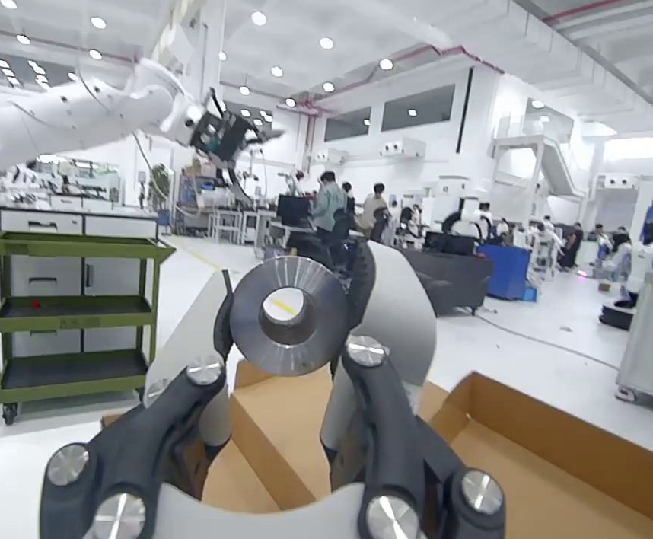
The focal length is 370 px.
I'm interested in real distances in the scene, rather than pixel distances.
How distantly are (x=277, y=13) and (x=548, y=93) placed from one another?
4.58 m

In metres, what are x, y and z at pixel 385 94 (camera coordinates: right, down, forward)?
(1.081, -3.293, 7.028)

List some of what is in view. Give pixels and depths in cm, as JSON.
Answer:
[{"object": "green cart", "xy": [71, 319], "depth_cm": 133.2}, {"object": "box", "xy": [559, 494], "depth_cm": 35.2}, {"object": "metal sleeve", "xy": [323, 313], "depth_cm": 11.8}]

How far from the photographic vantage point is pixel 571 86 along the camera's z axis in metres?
5.96

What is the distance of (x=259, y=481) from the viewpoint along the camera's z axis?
1.686ft

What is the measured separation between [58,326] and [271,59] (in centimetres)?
654.6

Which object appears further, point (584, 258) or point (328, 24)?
point (584, 258)

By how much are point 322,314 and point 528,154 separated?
23.776 feet

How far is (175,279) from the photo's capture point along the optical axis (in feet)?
11.72

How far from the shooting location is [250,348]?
0.11 meters

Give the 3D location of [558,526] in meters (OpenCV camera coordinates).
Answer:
(0.207, 0.229, 0.331)

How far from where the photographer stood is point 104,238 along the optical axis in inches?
58.71

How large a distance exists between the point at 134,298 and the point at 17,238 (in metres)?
0.55

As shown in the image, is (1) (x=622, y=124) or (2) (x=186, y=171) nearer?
(2) (x=186, y=171)

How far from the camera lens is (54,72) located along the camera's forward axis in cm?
606.6

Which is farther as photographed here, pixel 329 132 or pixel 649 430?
pixel 329 132

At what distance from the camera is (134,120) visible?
519 mm

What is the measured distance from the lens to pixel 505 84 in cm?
611.5
